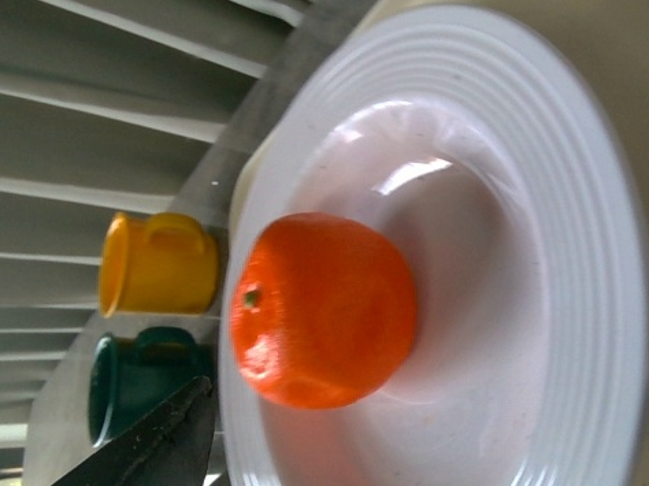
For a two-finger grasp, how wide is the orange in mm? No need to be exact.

67 millimetres.

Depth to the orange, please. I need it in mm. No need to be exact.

175 millimetres.

